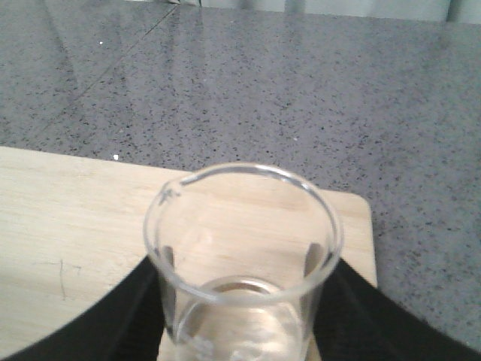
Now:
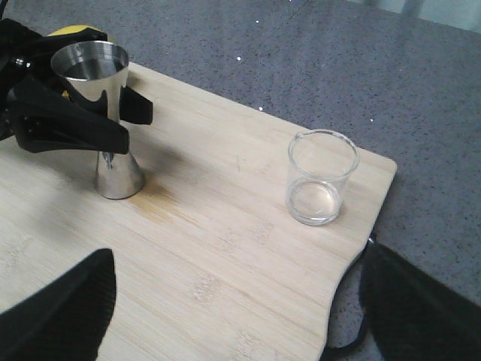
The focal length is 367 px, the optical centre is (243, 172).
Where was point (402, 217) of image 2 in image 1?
[412, 298]
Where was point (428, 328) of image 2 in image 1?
on the gripper
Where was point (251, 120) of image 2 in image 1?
[91, 181]
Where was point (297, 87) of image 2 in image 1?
[174, 114]
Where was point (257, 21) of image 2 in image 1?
[101, 42]
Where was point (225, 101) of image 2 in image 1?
[38, 156]
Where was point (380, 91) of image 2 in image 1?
[293, 98]
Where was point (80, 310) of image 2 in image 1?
on the gripper
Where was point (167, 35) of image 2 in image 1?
out of view
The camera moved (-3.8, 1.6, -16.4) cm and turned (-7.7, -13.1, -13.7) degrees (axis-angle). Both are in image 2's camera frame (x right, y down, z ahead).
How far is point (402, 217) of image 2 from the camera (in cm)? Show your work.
Match in image 1: (412, 298)
Lens distortion: small
Without the rotation = (412, 298) rotated by (7.7, 13.1, 13.7) degrees = (481, 307)
Parallax in y = 307 - 217 = 90 px
Pixels from centre = 307 - 172 = 135 px
Depth = (focal length · move down - pixels from centre · move ahead) / parallax = (367 · 1.6 - 135 · (-16.4)) / 90 = (587.2 - (-2214)) / 90 = 2801.2 / 90 = 31.1 cm
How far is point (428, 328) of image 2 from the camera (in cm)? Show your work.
Match in image 1: it moves with the camera, so can't triangulate
Estimated depth ≈ 8.1 cm
